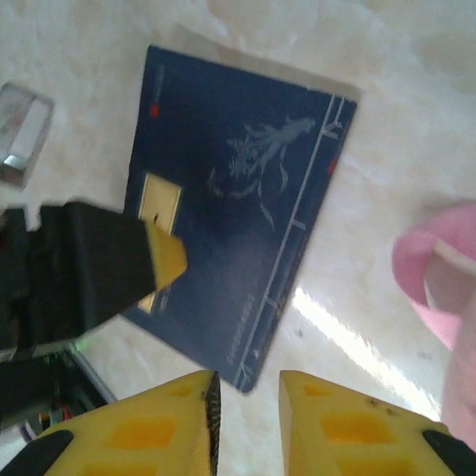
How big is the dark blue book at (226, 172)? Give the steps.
Actual size ≈ 18.6 cm
Edge pixels: (179, 351), (253, 74)
Size in pixels = √((253 − 179)² + (351 − 74)²) = 287 px
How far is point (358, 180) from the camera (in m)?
0.201
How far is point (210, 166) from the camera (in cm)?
23.8
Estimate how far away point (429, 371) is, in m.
0.194
